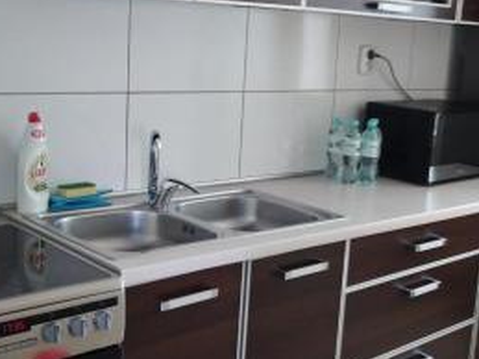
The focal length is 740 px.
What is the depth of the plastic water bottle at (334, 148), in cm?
269.9
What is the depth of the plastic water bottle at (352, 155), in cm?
266.4
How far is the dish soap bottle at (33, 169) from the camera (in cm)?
190.0
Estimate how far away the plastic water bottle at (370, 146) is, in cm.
268.6
